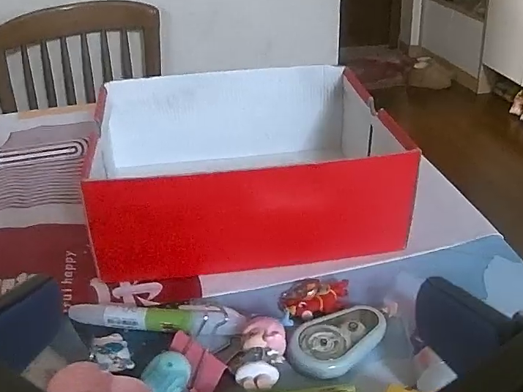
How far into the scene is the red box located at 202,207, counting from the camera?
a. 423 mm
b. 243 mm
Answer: a
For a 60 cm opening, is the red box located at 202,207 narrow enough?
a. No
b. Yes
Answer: b
